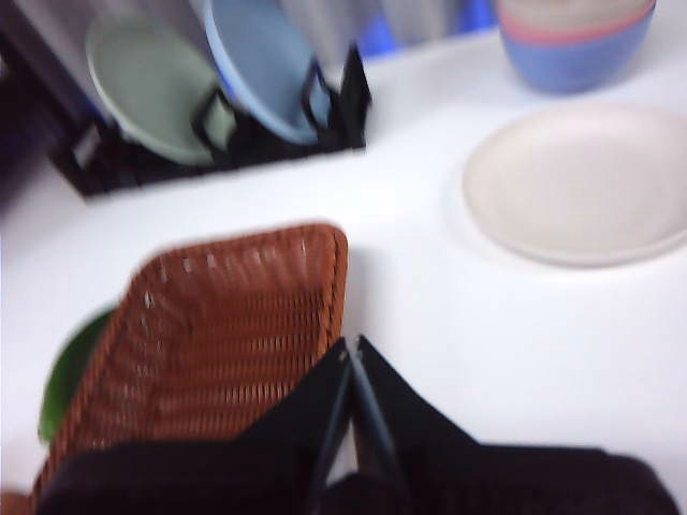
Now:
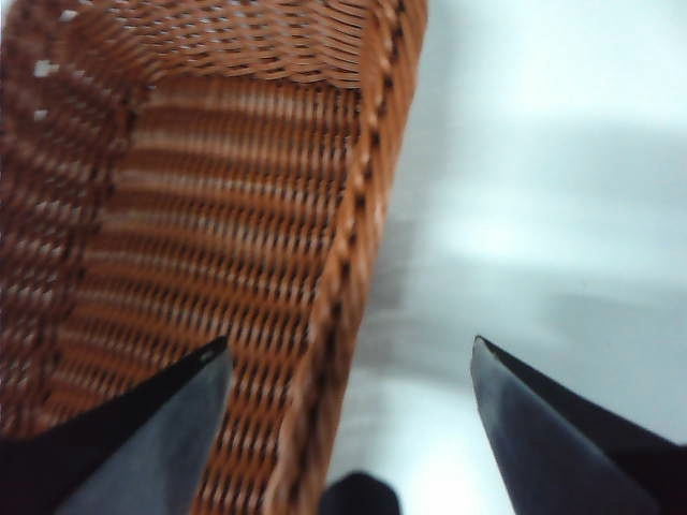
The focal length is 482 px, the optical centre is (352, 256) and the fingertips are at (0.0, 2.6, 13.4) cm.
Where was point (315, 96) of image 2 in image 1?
[298, 295]
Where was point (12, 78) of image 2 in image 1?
[135, 306]
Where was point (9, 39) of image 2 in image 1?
[135, 287]
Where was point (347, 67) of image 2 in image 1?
[314, 280]
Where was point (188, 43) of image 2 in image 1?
[228, 283]
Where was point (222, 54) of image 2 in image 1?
[247, 285]
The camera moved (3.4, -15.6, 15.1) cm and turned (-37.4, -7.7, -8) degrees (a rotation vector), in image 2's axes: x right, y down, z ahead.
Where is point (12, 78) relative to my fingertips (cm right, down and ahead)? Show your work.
Match in image 1: (135, 306)
Lens distortion: small
With the camera's turn undone = (135, 306) rotated by (37.4, 7.7, 8) degrees = (198, -65)
Parallax in x = 198 - 12 = 186 px
Pixels from centre = 198 - 352 = -154 px
Depth = (focal length * move right - pixels from centre * move ahead) / parallax = (482 * 3.4 - (-154) * 15.1) / 186 = (1638.8 - (-2325.4)) / 186 = 3964.2 / 186 = 21.3 cm
Right of the camera = (x - centre x) * depth / focal length = (12 - 352) * 21.3 / 482 = -15.0 cm
Down from the camera = (y - centre y) * depth / focal length = (78 - 256) * 21.3 / 482 = -7.9 cm
From the fingertips = (right, down, depth) - fingertips = (-15.0, -7.9, 21.3) - (0.0, 2.6, 13.4) = (-15.0, -10.5, 7.9) cm
Between the fingers? no
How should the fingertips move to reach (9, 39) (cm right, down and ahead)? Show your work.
Match in image 1: (135, 287)
Lens distortion: small
With the camera's turn undone = (135, 287) rotated by (37.4, 7.7, 8) degrees = (196, -91)
Parallax in x = 196 - 9 = 187 px
Pixels from centre = 196 - 352 = -156 px
Depth = (focal length * move right - pixels from centre * move ahead) / parallax = (482 * 3.4 - (-156) * 15.1) / 187 = (1638.8 - (-2355.6)) / 187 = 3994.4 / 187 = 21.4 cm
Right of the camera = (x - centre x) * depth / focal length = (9 - 352) * 21.4 / 482 = -15.2 cm
Down from the camera = (y - centre y) * depth / focal length = (39 - 256) * 21.4 / 482 = -9.6 cm
From the fingertips = (right, down, depth) - fingertips = (-15.2, -9.6, 21.4) - (0.0, 2.6, 13.4) = (-15.2, -12.2, 8.0) cm
Between the fingers? no
